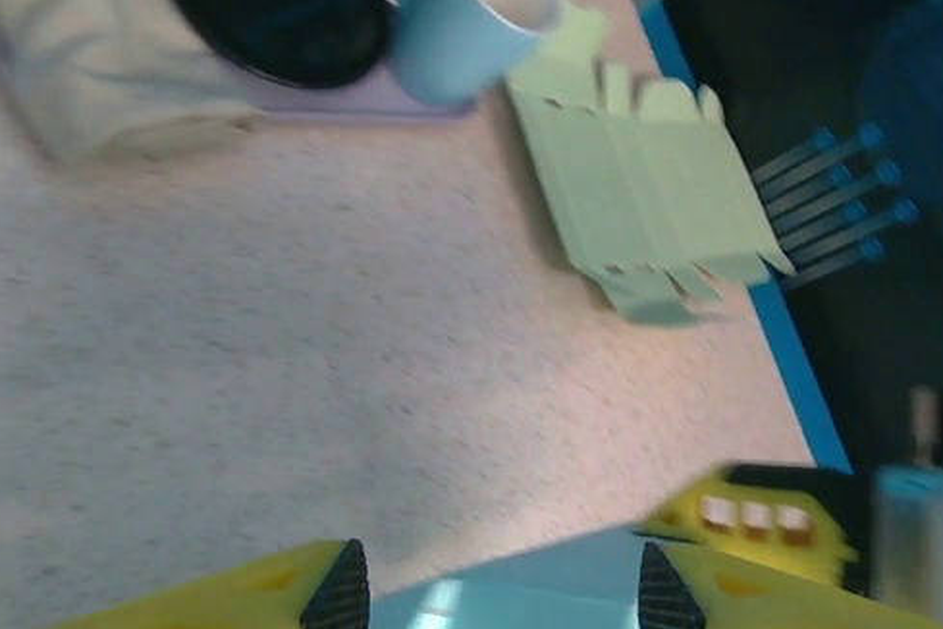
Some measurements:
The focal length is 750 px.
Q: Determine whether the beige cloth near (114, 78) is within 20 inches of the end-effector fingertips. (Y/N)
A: Y
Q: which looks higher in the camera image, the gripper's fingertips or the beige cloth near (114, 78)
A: the beige cloth near (114, 78)
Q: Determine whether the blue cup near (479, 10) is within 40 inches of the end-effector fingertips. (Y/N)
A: Y
